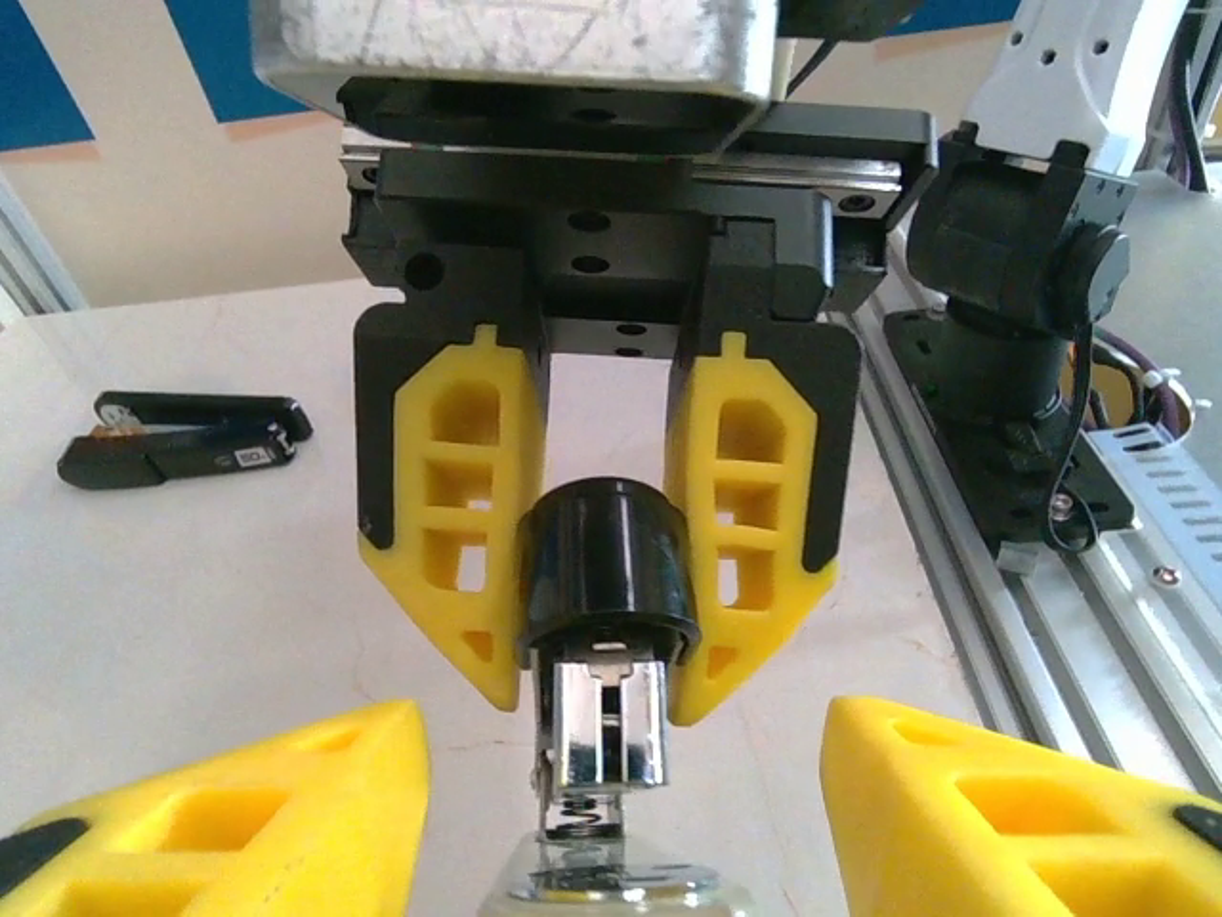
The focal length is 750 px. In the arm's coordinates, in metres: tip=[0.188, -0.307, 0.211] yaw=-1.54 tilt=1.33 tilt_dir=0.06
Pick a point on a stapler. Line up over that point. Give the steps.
Stapler: pixel (606, 574)
Going straight down, the gripper lands at: (625, 738)
Gap right in the image: about 0.000 m
Gap up in the image: about 0.017 m
Image right, in the arm's axes = (cos(yaw), sin(yaw)) = (cos(-1.54), sin(-1.54)) = (0.031, -1.000)
Image up, in the arm's axes = (-sin(yaw), cos(yaw)) = (1.000, 0.031)
Move = gap right * image right + gap up * image up = 0.000 * (0.031, -1.000) + 0.017 * (1.000, 0.031) = (0.017, 0.001) m
Goal = tip + move = (0.188, -0.307) + (0.017, 0.001) = (0.205, -0.306) m
Length of the move = sqrt(0.017^2 + 0.001^2) = 0.017 m
Lined up before moving (within 0.02 m)? 0.017 < 0.02, so yes
